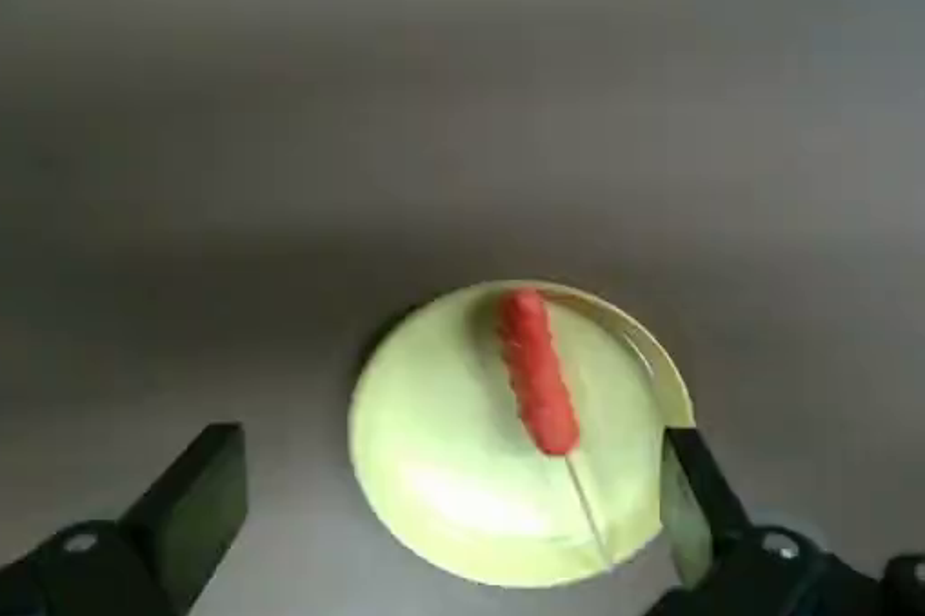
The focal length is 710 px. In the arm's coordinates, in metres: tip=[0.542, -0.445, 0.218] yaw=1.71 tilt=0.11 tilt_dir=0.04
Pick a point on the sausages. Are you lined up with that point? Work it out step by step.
Sausages: at (538, 373)
Spot straight below the gripper: (491, 207)
Gap right in the picture ≈ 0.025 m
Gap up in the picture ≈ -0.079 m
Picture right, in the arm's axes = (cos(yaw), sin(yaw)) = (cos(1.71), sin(1.71)) = (-0.139, 0.990)
Picture up, in the arm's axes = (-sin(yaw), cos(yaw)) = (-0.990, -0.139)
Move = gap right · picture right + gap up · picture up = 0.025 · (-0.139, 0.990) + (-0.079) · (-0.990, -0.139) = (0.075, 0.036) m
Goal = tip + move = (0.542, -0.445) + (0.075, 0.036) = (0.617, -0.409) m
Distance to move = √(0.075² + 0.036²) = 0.083 m
Lined up (within 0.02 m)? 0.083 ≥ 0.02, so no
